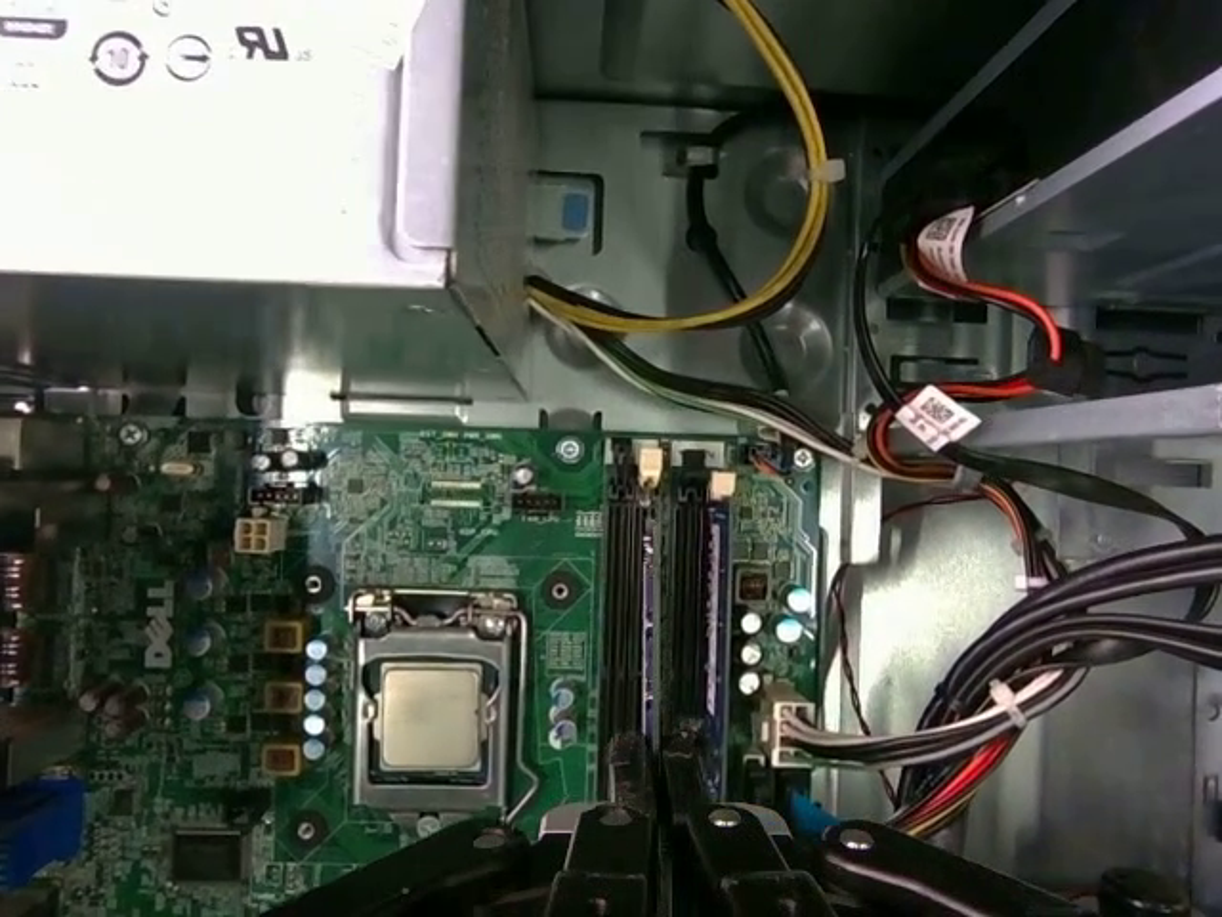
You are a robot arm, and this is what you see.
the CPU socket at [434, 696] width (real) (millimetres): 48
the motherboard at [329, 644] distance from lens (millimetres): 228
